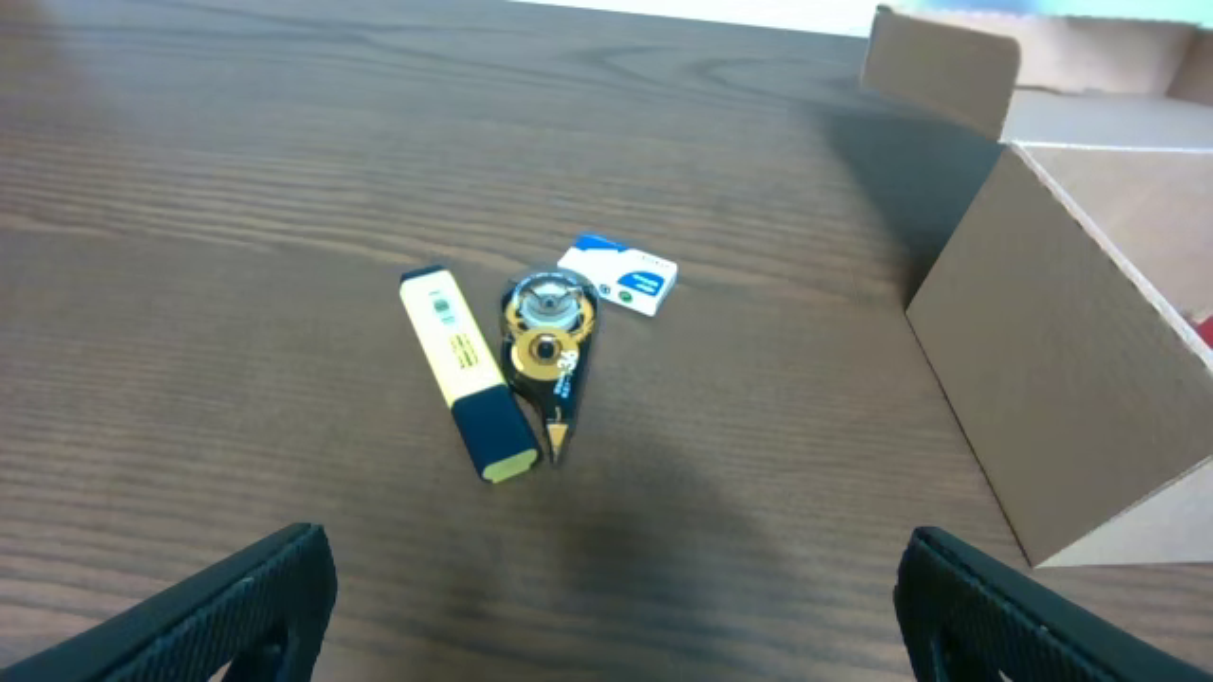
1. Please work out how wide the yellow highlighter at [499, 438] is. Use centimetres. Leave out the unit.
2.4
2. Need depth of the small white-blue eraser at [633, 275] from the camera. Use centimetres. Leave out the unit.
30.1
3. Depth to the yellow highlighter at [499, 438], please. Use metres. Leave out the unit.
0.235
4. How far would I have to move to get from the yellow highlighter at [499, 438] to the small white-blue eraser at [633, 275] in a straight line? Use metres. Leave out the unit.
0.109
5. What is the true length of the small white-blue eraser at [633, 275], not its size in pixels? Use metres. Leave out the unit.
0.053
